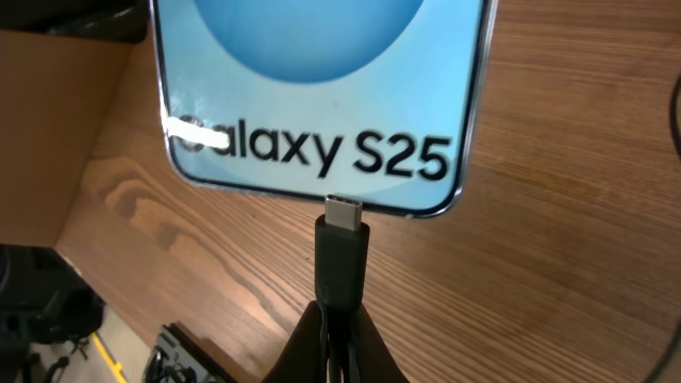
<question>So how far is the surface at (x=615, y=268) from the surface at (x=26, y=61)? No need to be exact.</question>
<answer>852 mm.</answer>
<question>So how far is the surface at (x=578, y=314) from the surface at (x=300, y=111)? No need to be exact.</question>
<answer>324 mm.</answer>
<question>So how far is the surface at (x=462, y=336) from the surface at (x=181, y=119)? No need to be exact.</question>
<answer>328 mm.</answer>
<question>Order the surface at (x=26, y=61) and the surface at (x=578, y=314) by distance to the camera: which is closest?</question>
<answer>The surface at (x=578, y=314).</answer>
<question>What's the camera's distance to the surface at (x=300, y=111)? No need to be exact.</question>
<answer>72 mm.</answer>
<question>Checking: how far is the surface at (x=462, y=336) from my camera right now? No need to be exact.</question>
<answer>325 mm.</answer>
